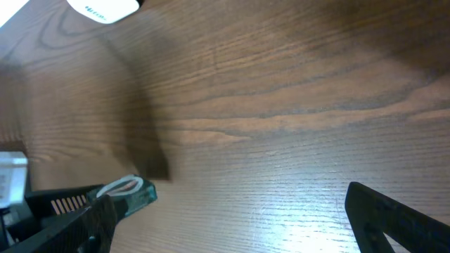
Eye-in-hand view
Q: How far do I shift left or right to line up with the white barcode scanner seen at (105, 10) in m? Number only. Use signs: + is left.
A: 0.167
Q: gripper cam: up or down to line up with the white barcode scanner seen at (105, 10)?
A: up
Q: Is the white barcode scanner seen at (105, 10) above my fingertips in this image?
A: yes
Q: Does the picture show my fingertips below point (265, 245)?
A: no
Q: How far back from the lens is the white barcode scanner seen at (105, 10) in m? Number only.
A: 0.319
